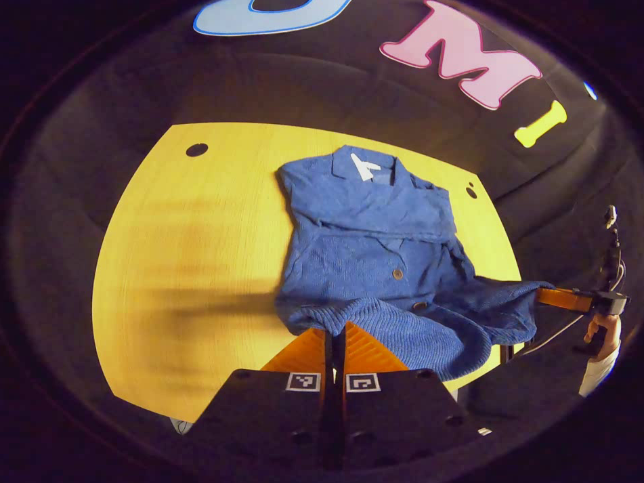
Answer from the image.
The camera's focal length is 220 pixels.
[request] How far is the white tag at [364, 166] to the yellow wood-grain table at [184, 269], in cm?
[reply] 47.1cm
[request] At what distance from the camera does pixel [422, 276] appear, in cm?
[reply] 39.1cm
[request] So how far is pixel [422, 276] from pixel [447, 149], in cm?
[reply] 50.9cm
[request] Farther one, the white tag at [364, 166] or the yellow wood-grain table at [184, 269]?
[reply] the white tag
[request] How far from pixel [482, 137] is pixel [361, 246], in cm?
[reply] 57.2cm
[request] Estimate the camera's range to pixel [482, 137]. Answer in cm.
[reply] 45.7cm
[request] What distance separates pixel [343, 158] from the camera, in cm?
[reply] 49.8cm
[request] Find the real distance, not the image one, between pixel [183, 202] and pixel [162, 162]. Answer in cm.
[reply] 17.5cm
